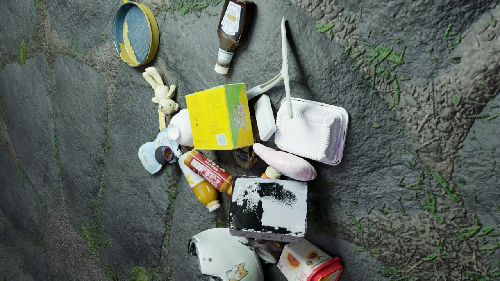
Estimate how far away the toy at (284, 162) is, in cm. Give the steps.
Edges: (253, 150), (317, 175)
Actual size ~ 16.2 cm
Apparent size = sqrt((317 - 253)**2 + (175 - 150)**2) = 69 px
Focal length ~ 360 px
Distance = focal length * actual size / apparent size = 360 * 16.2 / 69 = 84.5 cm
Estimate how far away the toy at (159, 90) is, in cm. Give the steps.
Edges: (150, 66), (168, 115)
Actual size ~ 16.1 cm
Apparent size = sqrt((168 - 150)**2 + (115 - 66)**2) = 52 px
Distance = focal length * actual size / apparent size = 360 * 16.1 / 52 = 111.5 cm
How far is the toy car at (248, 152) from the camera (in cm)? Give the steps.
Edges: (256, 122), (236, 162)
Actual size ~ 11.9 cm
Apparent size = sqrt((256 - 236)**2 + (162 - 122)**2) = 45 px
Distance = focal length * actual size / apparent size = 360 * 11.9 / 45 = 95.2 cm
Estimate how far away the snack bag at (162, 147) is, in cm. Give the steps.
Edges: (142, 165), (177, 142)
Actual size ~ 13.7 cm
Apparent size = sqrt((177 - 142)**2 + (165 - 142)**2) = 42 px
Distance = focal length * actual size / apparent size = 360 * 13.7 / 42 = 117.4 cm
